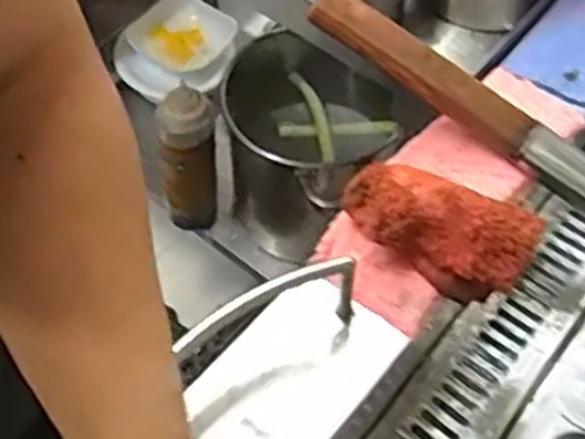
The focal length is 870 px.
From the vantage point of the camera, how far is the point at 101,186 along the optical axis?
0.372 meters

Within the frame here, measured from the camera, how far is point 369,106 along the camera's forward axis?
1266mm

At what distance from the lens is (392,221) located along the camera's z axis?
0.555 m

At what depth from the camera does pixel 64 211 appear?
0.370m

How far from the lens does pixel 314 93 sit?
4.008 feet

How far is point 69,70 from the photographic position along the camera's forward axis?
363 millimetres

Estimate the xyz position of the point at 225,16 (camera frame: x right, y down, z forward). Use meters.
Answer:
(-0.113, -0.341, 1.414)

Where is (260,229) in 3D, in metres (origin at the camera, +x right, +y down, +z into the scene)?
(-0.048, 0.011, 1.282)

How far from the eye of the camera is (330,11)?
61.8cm

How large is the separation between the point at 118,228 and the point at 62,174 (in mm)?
33

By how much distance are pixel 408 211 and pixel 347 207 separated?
0.173ft

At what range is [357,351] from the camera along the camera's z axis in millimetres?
564

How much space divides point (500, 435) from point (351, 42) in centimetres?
29.0

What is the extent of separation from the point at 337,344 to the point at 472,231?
111mm

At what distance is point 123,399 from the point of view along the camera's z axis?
37.9 cm

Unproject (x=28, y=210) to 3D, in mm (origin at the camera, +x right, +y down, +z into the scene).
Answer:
(-113, -5, 370)
